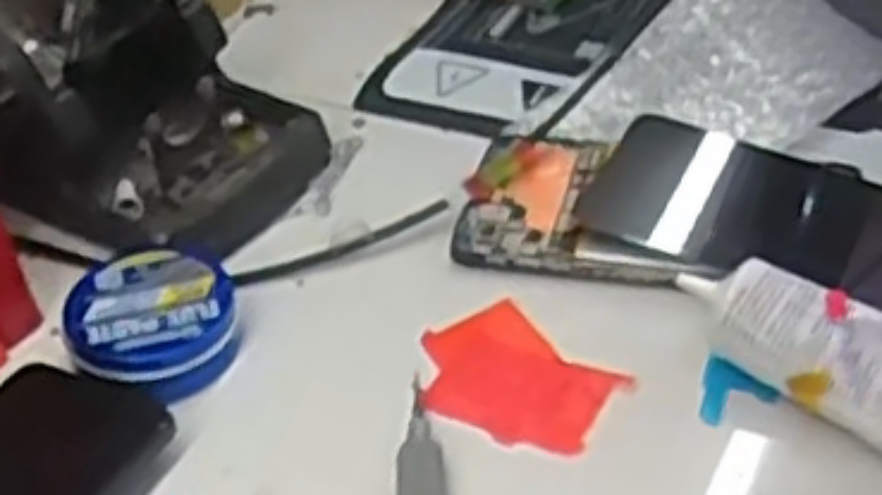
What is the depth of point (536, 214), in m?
0.589
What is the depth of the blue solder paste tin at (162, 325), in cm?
54.4
